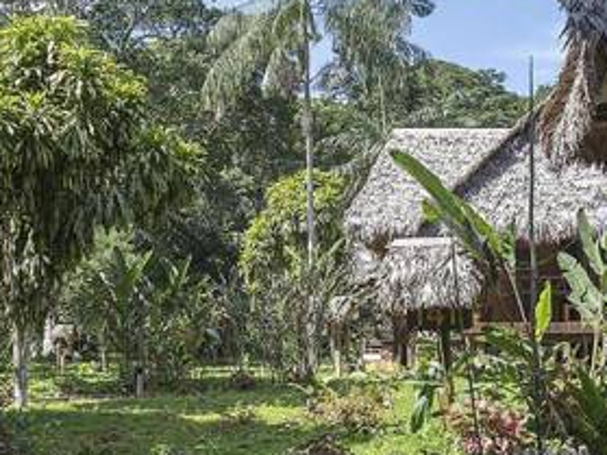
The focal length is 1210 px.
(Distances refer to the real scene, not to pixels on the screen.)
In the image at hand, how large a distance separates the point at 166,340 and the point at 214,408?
5027 mm

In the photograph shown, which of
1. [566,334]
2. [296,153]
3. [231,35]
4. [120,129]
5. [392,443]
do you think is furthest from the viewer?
[296,153]

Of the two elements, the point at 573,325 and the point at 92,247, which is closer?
the point at 92,247

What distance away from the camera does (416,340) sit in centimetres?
2334

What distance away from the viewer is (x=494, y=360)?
8376mm

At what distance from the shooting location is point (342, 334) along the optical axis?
24.9 m

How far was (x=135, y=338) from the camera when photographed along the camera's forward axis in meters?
20.9

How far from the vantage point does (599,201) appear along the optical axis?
64.5 feet

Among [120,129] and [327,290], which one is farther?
[327,290]

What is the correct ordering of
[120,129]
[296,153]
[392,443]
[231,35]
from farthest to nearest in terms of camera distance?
[296,153], [231,35], [120,129], [392,443]

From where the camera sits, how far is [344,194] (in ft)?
87.3

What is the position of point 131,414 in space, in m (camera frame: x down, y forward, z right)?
(2.37, 15.58, -2.17)

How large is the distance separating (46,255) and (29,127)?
1.81 metres

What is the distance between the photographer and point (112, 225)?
14.5 m

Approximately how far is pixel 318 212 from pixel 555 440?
19.2 metres

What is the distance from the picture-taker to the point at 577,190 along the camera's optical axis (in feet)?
65.1

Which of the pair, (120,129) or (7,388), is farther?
(7,388)

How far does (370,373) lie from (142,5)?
14.9 metres

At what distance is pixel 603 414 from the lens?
695 centimetres

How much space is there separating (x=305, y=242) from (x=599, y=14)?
19.2 metres

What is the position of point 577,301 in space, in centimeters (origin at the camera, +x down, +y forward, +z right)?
(60, 962, 220)

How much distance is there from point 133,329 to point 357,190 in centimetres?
623

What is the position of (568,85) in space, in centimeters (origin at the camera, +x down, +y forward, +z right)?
(-127, 1072, 238)
